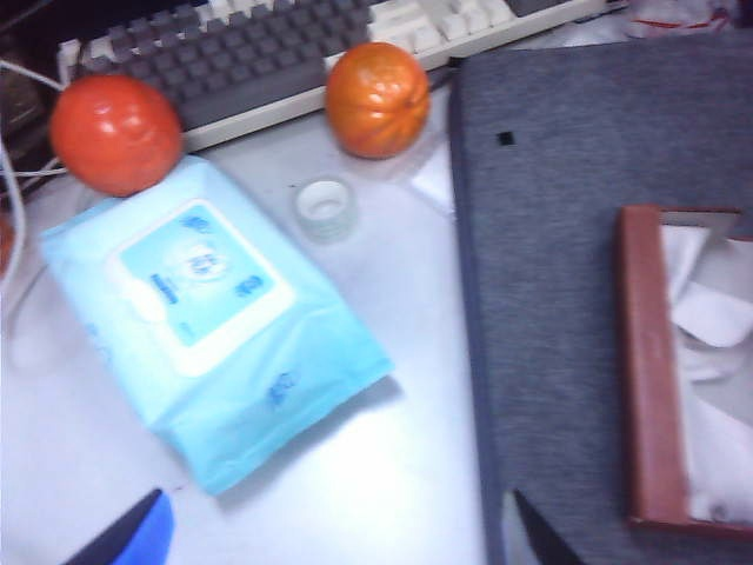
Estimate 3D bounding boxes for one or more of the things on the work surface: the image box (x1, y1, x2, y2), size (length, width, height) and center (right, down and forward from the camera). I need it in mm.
blue wet wipes pack: [41, 157, 393, 494]; [203, 119, 45]; [-102, 15, 328] mm

